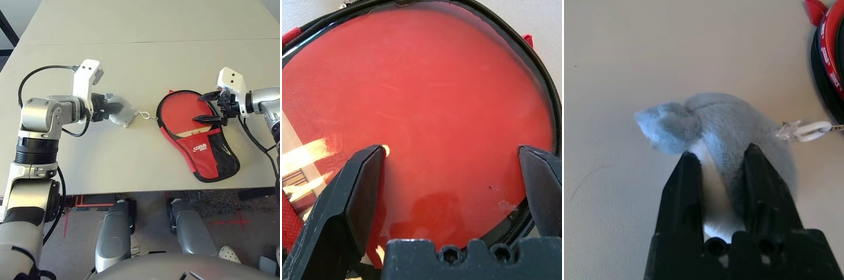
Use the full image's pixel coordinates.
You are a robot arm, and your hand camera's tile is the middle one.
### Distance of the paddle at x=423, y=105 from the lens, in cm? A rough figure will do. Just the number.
14

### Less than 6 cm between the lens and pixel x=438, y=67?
No.

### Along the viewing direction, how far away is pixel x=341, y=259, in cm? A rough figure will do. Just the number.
8

